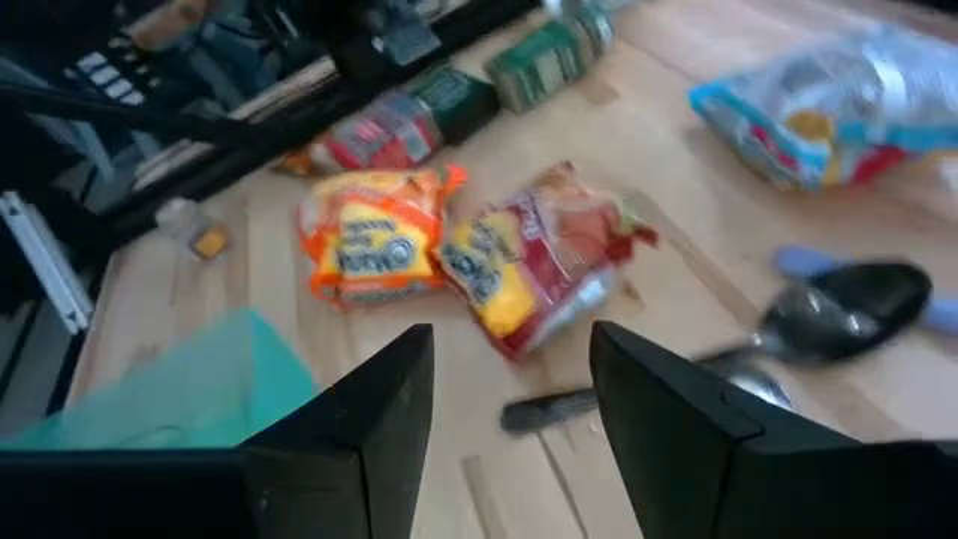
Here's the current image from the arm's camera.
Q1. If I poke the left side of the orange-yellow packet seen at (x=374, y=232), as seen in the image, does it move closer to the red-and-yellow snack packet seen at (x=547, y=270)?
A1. yes

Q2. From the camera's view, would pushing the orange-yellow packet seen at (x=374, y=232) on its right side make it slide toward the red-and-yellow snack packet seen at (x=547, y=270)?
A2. no

